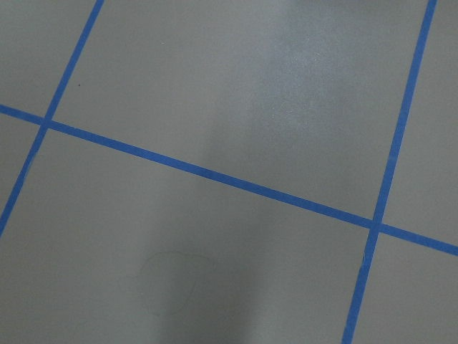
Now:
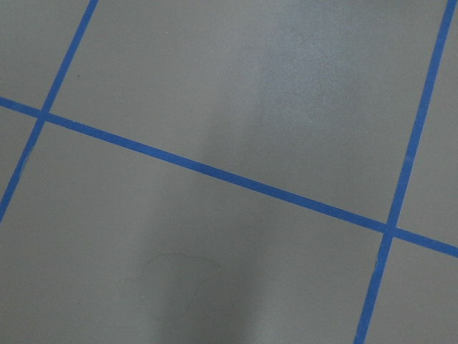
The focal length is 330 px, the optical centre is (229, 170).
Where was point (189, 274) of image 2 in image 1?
[186, 271]
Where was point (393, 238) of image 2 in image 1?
[379, 233]
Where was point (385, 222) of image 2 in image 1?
[371, 218]
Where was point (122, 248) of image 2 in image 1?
[122, 247]
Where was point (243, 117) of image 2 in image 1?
[236, 122]
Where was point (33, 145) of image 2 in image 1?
[37, 151]
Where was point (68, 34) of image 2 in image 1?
[69, 46]
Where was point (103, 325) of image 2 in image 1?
[105, 321]
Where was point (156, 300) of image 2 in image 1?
[155, 297]
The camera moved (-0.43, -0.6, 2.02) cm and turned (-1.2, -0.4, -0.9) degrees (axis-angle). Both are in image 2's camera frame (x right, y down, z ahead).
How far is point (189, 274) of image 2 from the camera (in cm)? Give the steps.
In image 1: (186, 271)
Lens distortion: small
With the camera's turn undone = (186, 271) rotated by (1.2, 0.4, 0.9) degrees = (187, 263)
Shift in y = 263 − 274 = -11 px
Pixels from centre = 263 − 170 = 93 px
Depth = (focal length × move down − pixels from centre × move ahead) / shift = (330 × (-0.6) − 93 × 2.02) / (-11) = (-198 − 187.86) / (-11) = -385.86 / (-11) = 35.1 cm
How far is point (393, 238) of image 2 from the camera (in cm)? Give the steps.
In image 1: (379, 233)
Lens distortion: small
With the camera's turn undone = (379, 233) rotated by (1.2, 0.4, 0.9) degrees = (380, 228)
Shift in x = 380 − 393 = -13 px
Pixels from centre = 380 − 229 = 151 px
Depth = (focal length × move right − pixels from centre × move ahead) / shift = (330 × (-0.43) − 151 × 2.02) / (-13) = (-141.9 − 305.02) / (-13) = -446.92 / (-13) = 34.4 cm
